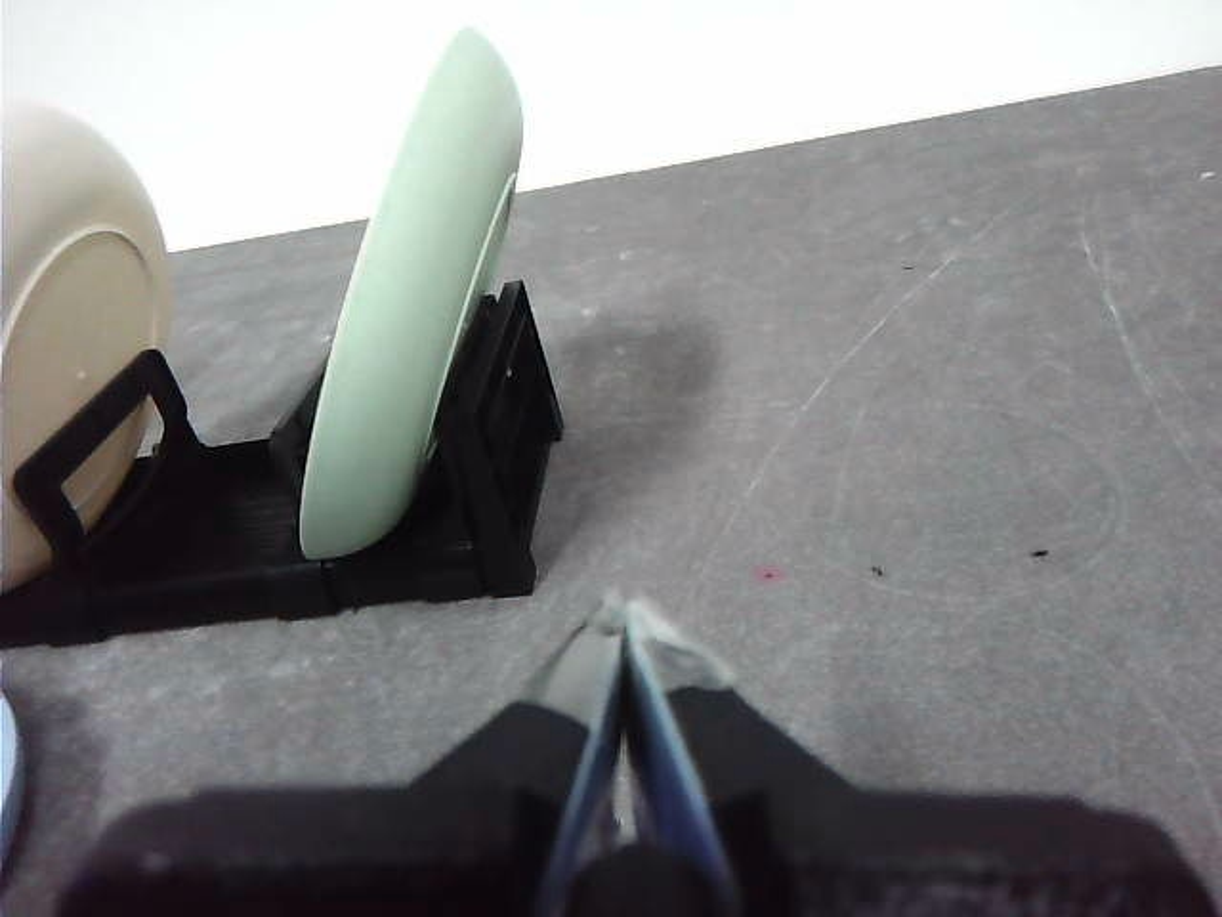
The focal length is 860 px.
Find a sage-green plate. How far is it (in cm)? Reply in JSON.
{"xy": [434, 234], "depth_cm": 23.8}
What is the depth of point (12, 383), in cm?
30.2
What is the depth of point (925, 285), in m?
0.466
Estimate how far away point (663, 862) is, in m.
0.095
